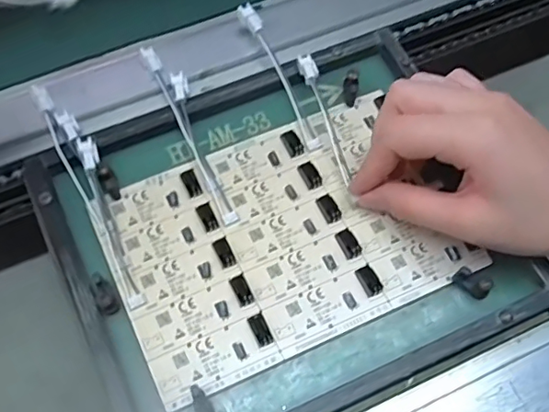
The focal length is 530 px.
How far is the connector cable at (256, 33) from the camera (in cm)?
32.4
